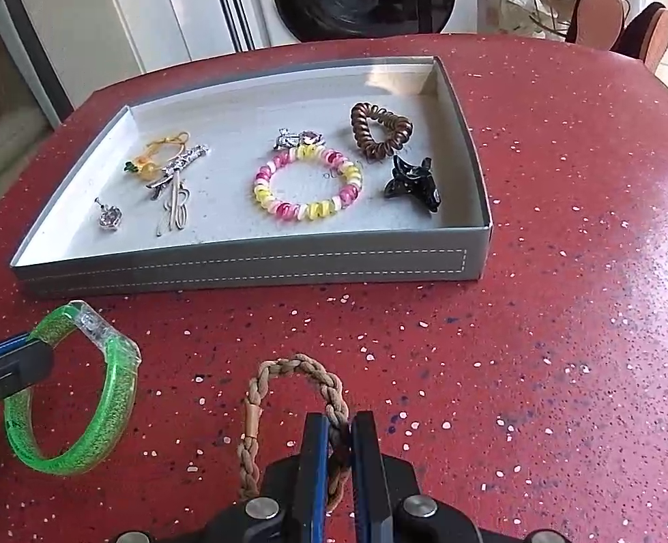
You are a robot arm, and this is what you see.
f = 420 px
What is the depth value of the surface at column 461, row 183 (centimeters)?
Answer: 22.7 centimeters
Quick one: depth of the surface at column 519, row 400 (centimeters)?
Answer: 15.8 centimeters
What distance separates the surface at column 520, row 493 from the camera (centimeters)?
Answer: 13.3 centimeters
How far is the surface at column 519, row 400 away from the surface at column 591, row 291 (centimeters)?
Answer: 7.5 centimeters
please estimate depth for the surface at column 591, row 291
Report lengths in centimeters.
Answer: 18.6 centimeters
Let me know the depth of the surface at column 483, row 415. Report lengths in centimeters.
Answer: 15.7 centimeters
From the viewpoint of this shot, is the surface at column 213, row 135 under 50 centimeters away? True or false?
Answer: true
